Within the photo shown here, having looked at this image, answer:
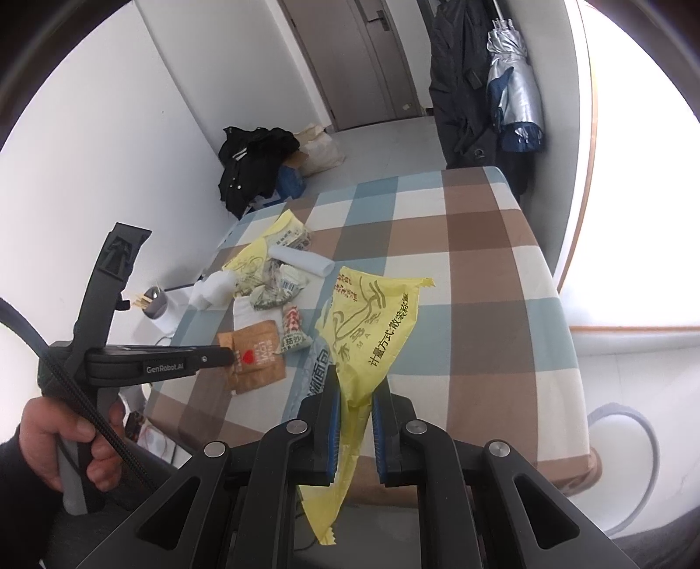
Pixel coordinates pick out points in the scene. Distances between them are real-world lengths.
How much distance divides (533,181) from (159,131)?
1.39 metres

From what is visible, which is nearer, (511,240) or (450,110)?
(511,240)

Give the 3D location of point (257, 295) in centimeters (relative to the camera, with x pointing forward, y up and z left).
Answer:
(25.5, 0.9, 9.7)

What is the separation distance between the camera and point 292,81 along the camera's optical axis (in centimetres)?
163.6

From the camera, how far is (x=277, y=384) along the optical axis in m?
0.22

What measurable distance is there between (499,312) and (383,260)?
128 mm

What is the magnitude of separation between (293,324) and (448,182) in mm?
270

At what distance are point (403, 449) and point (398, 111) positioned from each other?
2606 millimetres

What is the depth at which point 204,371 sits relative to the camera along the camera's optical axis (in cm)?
25.8

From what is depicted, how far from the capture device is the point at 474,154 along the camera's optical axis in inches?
14.20

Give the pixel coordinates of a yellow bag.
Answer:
(372, 324)

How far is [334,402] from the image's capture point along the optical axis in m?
0.09

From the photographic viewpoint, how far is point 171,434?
22.0cm

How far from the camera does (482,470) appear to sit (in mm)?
60

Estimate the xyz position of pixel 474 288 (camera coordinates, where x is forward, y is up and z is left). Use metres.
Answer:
(0.216, 0.014, -0.102)

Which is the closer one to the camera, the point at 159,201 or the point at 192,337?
the point at 192,337

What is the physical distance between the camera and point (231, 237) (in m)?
0.43

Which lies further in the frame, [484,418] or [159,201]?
[159,201]
